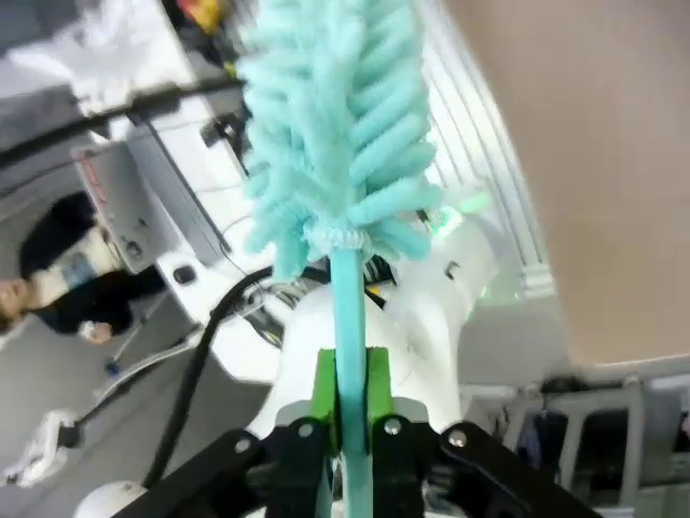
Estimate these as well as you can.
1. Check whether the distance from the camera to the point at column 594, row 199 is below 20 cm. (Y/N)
N.
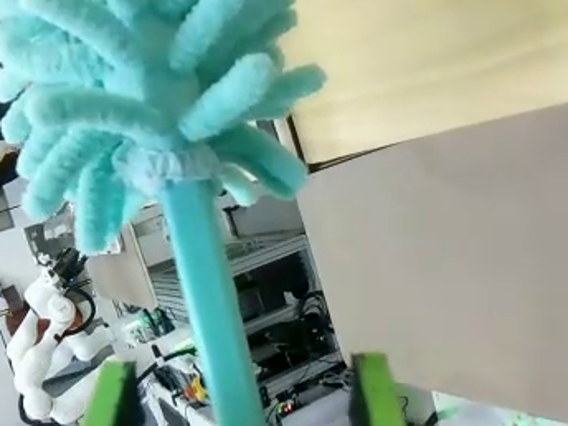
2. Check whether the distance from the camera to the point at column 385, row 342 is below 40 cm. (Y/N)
N.
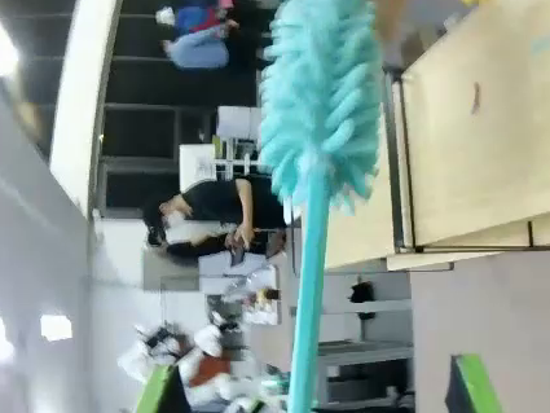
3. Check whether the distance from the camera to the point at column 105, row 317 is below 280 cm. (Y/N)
N.
